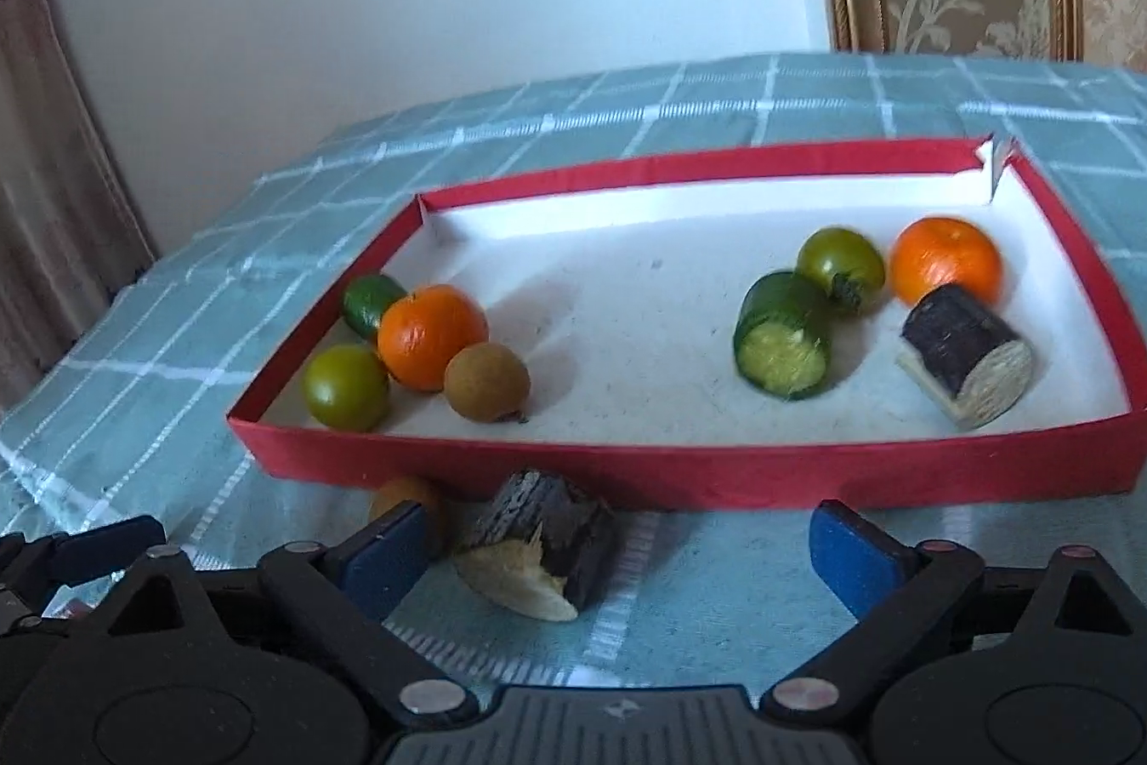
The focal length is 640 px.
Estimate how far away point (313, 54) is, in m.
0.817
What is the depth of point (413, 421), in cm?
23.7
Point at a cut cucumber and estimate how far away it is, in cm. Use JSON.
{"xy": [780, 345], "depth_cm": 19.8}
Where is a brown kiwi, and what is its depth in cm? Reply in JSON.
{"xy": [487, 383], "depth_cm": 21.3}
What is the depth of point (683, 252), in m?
0.293
